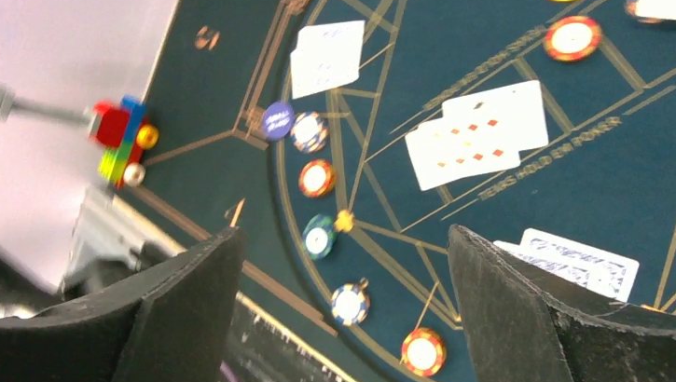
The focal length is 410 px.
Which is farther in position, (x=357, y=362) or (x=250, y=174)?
(x=250, y=174)

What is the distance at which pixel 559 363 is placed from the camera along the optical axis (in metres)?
0.073

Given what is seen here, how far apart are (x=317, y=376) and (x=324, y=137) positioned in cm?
27.7

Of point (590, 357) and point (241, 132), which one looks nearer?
point (590, 357)

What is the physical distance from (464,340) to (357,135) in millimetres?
241

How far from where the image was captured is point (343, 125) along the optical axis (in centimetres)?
47.1

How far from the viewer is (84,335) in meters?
0.061

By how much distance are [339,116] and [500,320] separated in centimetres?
39.4

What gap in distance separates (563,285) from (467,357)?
13.08 inches

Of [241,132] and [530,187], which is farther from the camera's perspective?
[241,132]

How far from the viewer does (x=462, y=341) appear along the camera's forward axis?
0.388 m

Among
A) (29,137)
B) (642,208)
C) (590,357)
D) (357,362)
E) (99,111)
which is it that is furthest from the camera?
(29,137)

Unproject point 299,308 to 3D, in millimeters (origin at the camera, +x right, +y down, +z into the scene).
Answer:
(-45, 141, 487)

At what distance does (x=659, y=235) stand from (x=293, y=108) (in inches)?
15.51

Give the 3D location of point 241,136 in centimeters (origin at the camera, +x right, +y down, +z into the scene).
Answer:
(-13.0, -7.4, 55.4)

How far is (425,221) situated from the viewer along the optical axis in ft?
1.357

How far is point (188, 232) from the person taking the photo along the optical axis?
593 millimetres

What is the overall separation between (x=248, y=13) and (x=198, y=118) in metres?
0.168

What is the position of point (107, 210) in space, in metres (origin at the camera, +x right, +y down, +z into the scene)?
(-0.391, 0.032, 0.694)

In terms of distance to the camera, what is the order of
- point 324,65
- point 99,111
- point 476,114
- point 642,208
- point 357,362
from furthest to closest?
point 99,111
point 324,65
point 357,362
point 476,114
point 642,208

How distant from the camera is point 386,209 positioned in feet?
1.433

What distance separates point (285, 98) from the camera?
0.517 m

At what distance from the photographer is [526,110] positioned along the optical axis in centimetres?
37.1
